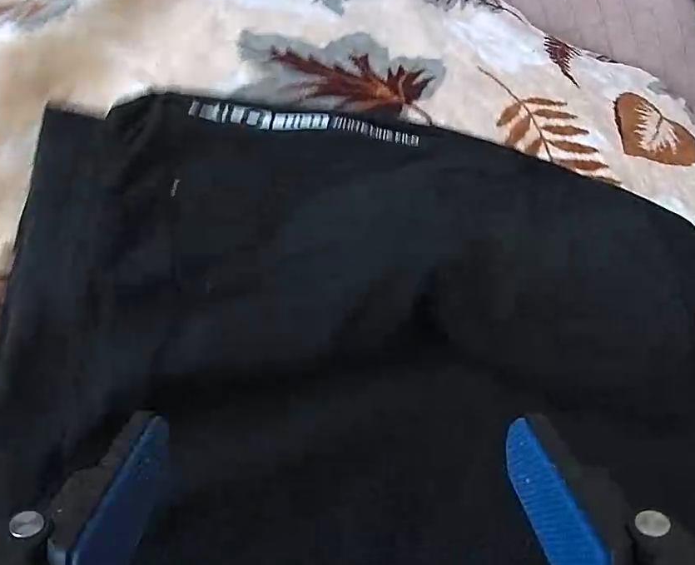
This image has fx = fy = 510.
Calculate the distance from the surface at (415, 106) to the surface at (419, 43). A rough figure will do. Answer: 3 in
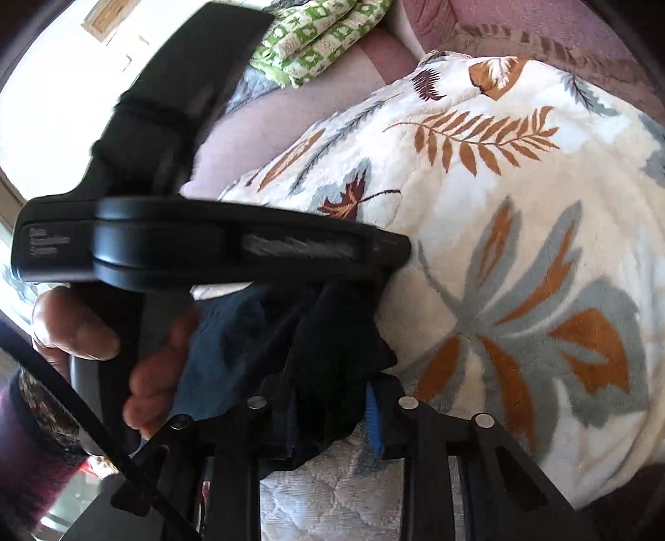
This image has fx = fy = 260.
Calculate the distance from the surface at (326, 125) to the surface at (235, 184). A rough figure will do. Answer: 11 in
